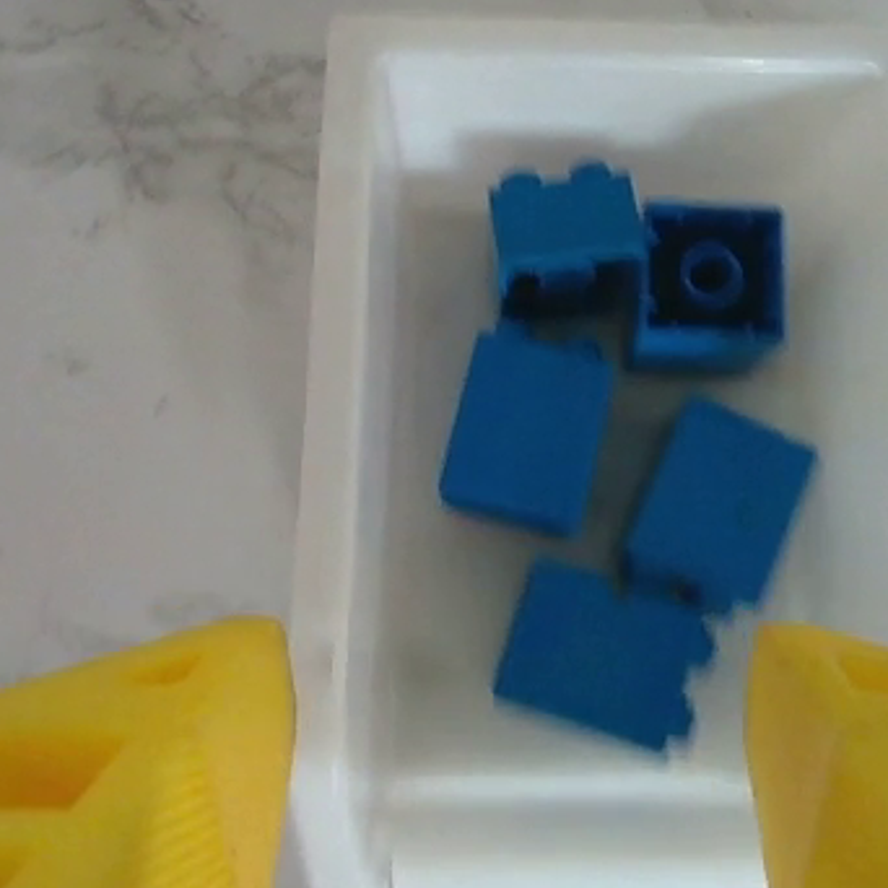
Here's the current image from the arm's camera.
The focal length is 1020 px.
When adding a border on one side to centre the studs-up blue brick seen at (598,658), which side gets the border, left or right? right
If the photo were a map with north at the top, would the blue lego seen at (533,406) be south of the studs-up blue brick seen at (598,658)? no
